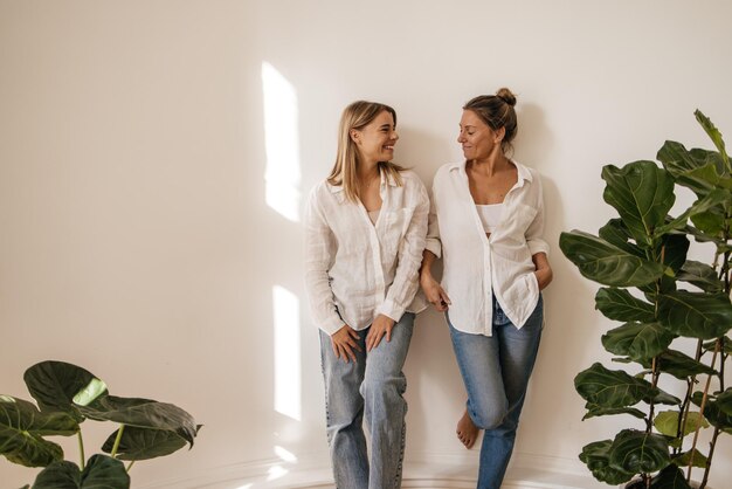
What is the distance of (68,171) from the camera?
227 centimetres

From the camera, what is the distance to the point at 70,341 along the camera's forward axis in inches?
91.0

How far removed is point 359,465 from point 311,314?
0.59m

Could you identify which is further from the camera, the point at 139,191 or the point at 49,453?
the point at 139,191

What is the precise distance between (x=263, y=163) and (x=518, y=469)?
165 centimetres

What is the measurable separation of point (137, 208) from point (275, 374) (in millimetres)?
868

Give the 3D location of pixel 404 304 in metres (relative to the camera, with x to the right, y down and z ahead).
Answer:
(0.14, 0.22, 2.29)

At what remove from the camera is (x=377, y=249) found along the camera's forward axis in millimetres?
2273

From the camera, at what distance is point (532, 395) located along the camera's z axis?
254 cm

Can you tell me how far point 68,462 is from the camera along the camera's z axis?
1.31 metres

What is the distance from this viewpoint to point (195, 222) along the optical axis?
241 centimetres

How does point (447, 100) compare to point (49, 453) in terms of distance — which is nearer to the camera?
point (49, 453)

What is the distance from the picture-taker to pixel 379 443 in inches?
86.0

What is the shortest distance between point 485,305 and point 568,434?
2.45 feet

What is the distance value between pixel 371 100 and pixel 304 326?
3.16 ft

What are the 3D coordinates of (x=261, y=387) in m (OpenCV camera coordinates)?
(-0.44, 0.60, 2.56)

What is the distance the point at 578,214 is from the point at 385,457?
3.91ft

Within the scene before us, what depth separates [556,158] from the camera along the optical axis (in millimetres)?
2412

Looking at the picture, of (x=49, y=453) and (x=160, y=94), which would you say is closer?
(x=49, y=453)

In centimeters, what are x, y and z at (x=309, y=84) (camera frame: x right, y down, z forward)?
(-22, -63, 242)

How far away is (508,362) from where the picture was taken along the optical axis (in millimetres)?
2326
